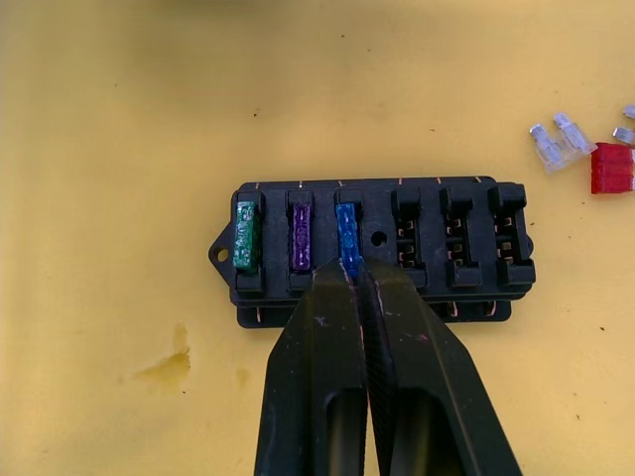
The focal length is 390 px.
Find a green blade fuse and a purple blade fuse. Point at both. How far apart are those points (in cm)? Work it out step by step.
Green blade fuse: at (246, 235), depth ≈ 12.9 cm
Purple blade fuse: at (301, 235), depth ≈ 13.3 cm
Gap across the image ≈ 1.8 cm
Depth gap = 13.3 - 12.9 = 0.4 cm
Straight-line distance = √(gap across the image² + depth gap²) = √(1.8² + 0.4²) = 1.8 cm
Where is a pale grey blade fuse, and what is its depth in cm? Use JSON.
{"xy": [552, 145], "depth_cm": 15.5}
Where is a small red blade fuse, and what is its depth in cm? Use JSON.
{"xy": [610, 169], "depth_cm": 15.2}
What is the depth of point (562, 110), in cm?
15.7
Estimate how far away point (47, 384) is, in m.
0.147
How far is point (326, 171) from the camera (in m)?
0.155
